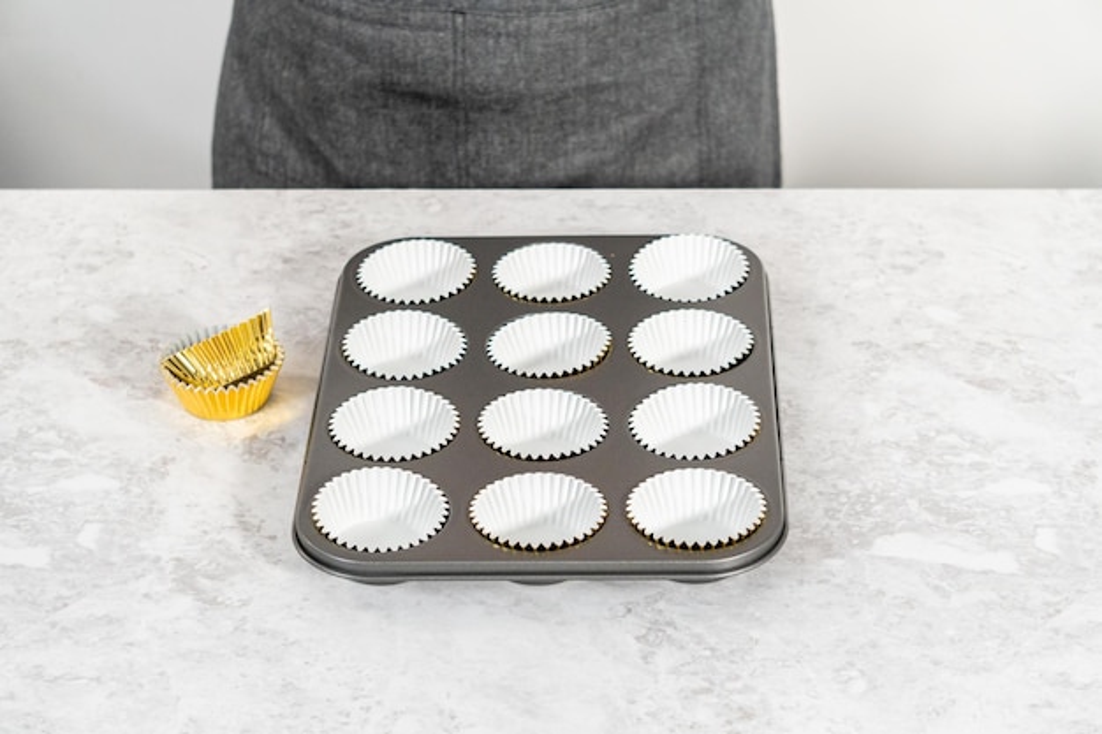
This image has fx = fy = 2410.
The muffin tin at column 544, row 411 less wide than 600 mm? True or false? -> true
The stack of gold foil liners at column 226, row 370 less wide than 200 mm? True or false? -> true
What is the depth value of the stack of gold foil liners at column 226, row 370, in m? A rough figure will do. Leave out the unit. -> 1.43
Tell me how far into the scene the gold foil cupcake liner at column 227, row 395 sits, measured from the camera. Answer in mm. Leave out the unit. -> 1392
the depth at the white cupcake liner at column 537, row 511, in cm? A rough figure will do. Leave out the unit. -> 129
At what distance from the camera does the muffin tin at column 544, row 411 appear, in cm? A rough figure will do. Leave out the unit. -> 135
